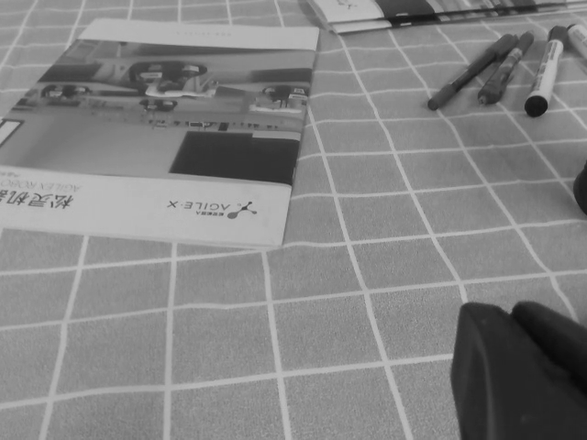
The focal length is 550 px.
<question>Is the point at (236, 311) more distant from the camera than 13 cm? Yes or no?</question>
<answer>Yes.</answer>
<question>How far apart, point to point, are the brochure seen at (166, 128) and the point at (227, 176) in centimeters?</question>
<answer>7.2 cm.</answer>
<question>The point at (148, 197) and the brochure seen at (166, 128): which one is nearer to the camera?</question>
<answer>The point at (148, 197).</answer>
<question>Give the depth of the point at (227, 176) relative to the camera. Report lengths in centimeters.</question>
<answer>35.0 cm.</answer>
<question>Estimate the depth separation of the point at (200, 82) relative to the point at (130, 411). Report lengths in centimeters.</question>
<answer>20.8 cm.</answer>
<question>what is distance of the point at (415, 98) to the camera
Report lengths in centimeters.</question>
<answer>42.6 cm.</answer>
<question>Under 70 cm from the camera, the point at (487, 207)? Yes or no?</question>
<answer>Yes.</answer>
